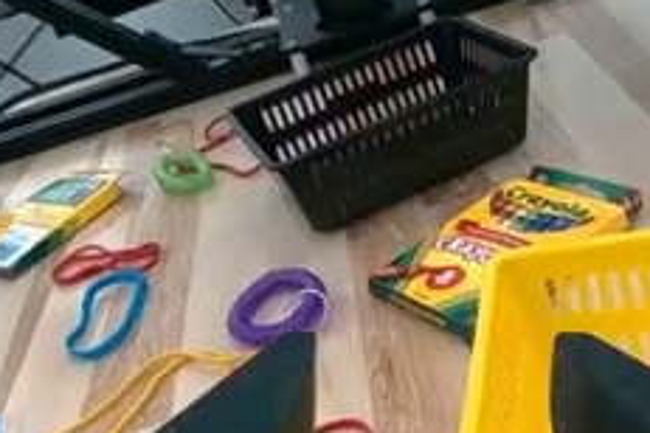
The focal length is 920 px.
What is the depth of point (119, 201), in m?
0.617
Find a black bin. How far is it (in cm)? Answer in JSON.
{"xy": [375, 127], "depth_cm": 46.4}
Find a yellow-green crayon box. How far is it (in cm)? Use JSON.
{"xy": [37, 223], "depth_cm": 60.1}
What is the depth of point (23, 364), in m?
0.470
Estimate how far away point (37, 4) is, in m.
0.724
